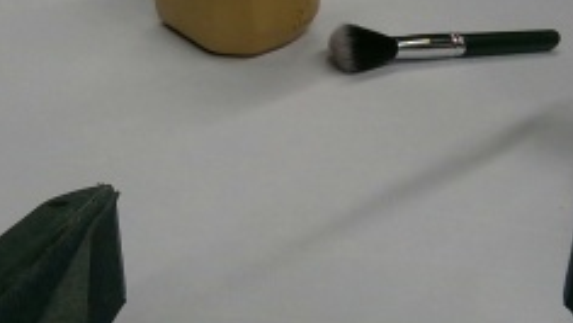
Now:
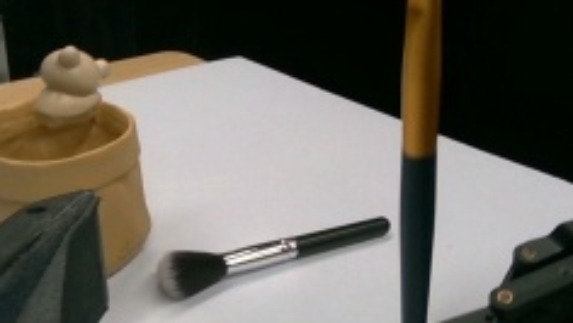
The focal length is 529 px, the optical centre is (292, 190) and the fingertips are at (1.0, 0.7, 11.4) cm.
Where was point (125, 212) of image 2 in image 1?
out of view
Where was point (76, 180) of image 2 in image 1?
out of view
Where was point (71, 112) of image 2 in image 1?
out of view
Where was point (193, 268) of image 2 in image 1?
[367, 42]
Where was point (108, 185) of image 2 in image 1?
out of view
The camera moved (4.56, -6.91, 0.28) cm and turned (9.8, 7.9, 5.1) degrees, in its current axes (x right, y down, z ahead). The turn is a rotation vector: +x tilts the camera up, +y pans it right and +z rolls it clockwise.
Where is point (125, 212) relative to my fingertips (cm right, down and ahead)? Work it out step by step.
Match in image 1: out of view, so can't triangulate
Depth by eye: about 26.1 cm
Right of the camera = (x - centre x) * depth / focal length = (125 - 292) * 26.1 / 529 = -8.2 cm
Down from the camera = (y - centre y) * depth / focal length = (212 - 190) * 26.1 / 529 = 1.1 cm
From the fingertips = (right, down, depth) - fingertips = (-8.2, 1.1, 26.1) - (1.0, 0.7, 11.4) = (-9.2, 0.4, 14.7) cm
Is that point where the fingertips would close? no
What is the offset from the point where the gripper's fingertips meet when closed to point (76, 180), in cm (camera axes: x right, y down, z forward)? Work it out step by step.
Match in image 1: out of view, so can't triangulate
Depth by eye: about 22.8 cm
Right of the camera = (x - centre x) * depth / focal length = (76 - 292) * 22.8 / 529 = -9.3 cm
Down from the camera = (y - centre y) * depth / focal length = (180 - 190) * 22.8 / 529 = -0.4 cm
From the fingertips = (right, down, depth) - fingertips = (-9.3, -0.4, 22.8) - (1.0, 0.7, 11.4) = (-10.3, -1.1, 11.4) cm
Is that point where the fingertips would close? no
